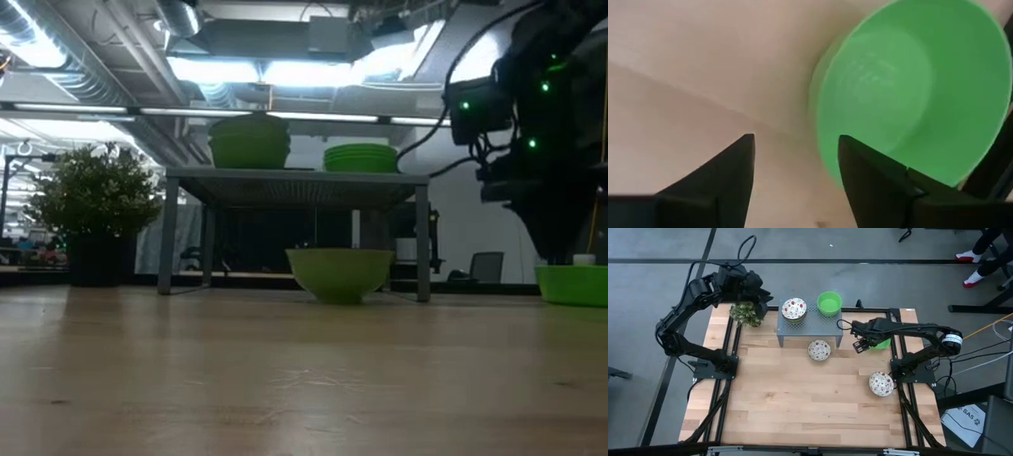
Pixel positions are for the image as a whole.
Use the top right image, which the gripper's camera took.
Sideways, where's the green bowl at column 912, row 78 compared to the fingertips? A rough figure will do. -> right: 0.09 meters
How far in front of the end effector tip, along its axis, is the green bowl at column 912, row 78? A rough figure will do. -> 0.07 meters
